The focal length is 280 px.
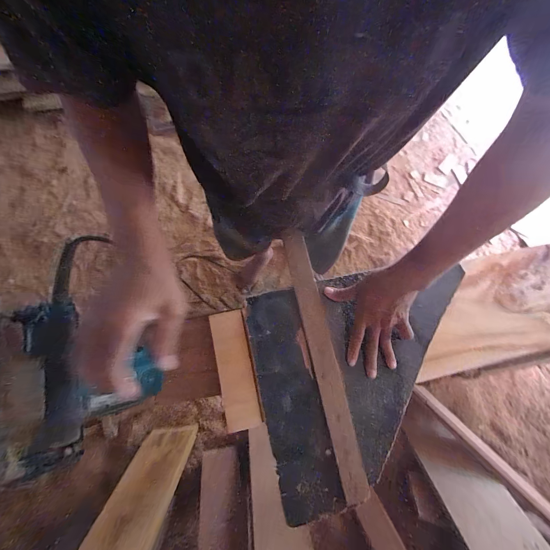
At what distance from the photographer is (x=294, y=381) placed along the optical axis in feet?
1.494

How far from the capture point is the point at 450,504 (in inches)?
30.90

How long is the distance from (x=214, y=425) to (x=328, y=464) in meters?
0.712

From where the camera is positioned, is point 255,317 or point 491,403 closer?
point 255,317

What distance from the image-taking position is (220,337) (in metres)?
0.468

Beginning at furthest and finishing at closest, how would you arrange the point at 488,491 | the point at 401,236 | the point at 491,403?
the point at 401,236
the point at 491,403
the point at 488,491

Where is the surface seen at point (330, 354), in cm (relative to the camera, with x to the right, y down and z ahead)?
(9.3, 13.4, 46.7)

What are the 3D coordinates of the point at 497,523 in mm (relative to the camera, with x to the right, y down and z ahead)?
(594, 662, 735)

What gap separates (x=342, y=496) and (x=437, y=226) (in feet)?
1.357

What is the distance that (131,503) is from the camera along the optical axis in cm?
79.0

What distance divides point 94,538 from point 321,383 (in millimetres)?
782

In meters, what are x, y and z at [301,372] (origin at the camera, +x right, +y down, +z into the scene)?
(0.043, 0.162, 0.460)

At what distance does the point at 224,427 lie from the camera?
1007 millimetres

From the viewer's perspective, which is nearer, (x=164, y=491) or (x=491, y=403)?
(x=164, y=491)

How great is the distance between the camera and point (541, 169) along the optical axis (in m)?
0.269

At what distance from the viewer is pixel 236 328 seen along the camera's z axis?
0.473 m

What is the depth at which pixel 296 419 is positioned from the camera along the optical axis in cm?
44.0

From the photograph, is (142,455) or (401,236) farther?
(401,236)

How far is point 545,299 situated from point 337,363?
42.4 cm

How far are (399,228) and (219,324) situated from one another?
45.31 inches

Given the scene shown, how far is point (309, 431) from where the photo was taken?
437 mm

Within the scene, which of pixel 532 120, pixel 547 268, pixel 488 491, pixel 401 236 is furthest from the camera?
pixel 401 236

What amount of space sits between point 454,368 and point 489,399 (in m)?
0.785
